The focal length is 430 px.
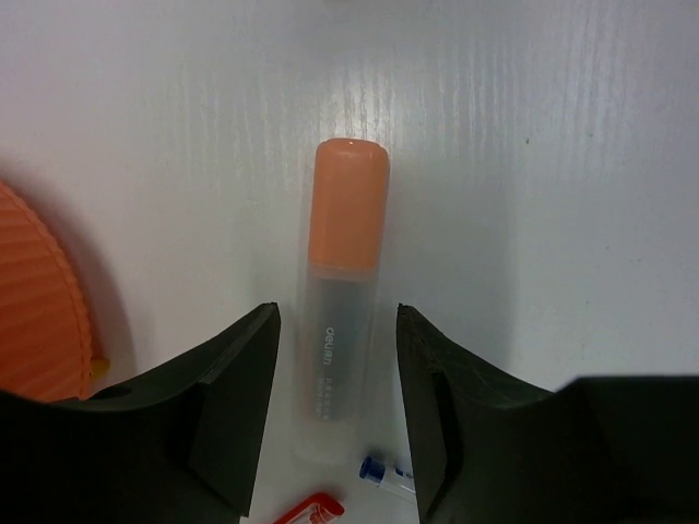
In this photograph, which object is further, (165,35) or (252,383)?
(165,35)

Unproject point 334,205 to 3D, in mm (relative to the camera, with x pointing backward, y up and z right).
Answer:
(-140, 18, -6)

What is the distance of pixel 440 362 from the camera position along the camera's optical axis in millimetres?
91

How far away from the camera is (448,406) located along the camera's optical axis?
0.232 ft

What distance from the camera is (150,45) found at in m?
0.15

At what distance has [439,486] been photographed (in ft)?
0.25

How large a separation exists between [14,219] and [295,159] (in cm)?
9.1

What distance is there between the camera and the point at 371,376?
0.544 ft

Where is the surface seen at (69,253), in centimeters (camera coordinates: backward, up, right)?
(-16.6, 0.3, -11.1)

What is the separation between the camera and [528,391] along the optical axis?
74mm

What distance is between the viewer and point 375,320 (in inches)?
6.39

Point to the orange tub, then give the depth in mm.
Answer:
[37, 305], 130 mm

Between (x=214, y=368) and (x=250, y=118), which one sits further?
(x=250, y=118)

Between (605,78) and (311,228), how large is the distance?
0.363 feet

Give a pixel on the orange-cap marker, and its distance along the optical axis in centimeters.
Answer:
(348, 251), 14.3 centimeters

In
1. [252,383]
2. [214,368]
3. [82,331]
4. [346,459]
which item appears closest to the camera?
[214,368]

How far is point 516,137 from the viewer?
0.15 metres

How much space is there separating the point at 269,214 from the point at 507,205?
0.09 meters

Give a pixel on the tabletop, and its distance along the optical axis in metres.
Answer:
(547, 164), 0.148 metres

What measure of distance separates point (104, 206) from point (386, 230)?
0.354 ft
